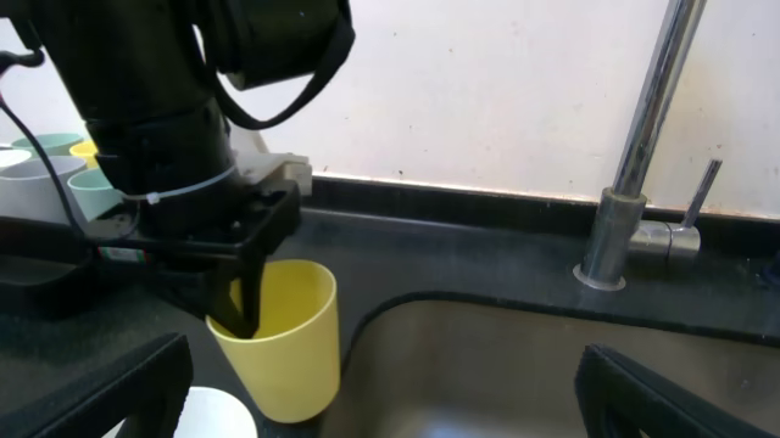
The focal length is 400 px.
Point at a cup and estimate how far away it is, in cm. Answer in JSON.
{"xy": [293, 347], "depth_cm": 21.8}
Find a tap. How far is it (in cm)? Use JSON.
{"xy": [634, 170], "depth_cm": 33.9}
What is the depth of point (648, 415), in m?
0.071
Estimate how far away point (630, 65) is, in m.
0.397
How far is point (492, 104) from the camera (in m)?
0.438
